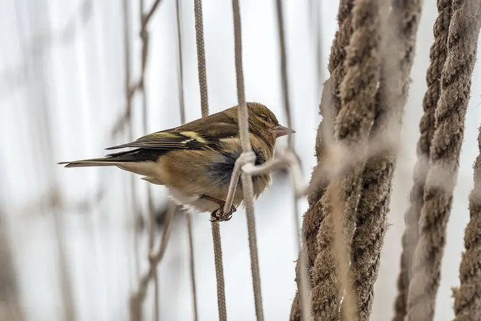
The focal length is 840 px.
Find the depth of the small brown bird near (200, 156). Use a full sentence.

From the viewpoint of this photo, the small brown bird near (200, 156) is 51.8 cm away.

I wonder if pixel (113, 262) is further away from the camera than pixel (364, 128).

Yes.

What's the depth to pixel (336, 76)? Use a full sentence.

Pixel (336, 76) appears at a camera distance of 32.3 cm.

Find the depth of pixel (360, 4). Use a full sentence.

As far as I can tell, pixel (360, 4) is 30.5 cm from the camera.

If you measured straight from pixel (336, 76) to pixel (364, 128) with a ruler, what would you get? Use a full sentence.

From pixel (336, 76) to pixel (364, 128) it is 2.5 cm.

what's the real distance pixel (113, 262) to the small brown bird near (200, 156)
Use a full sentence.

Going straight from pixel (113, 262) to the small brown bird near (200, 156) covers 8.2 cm.

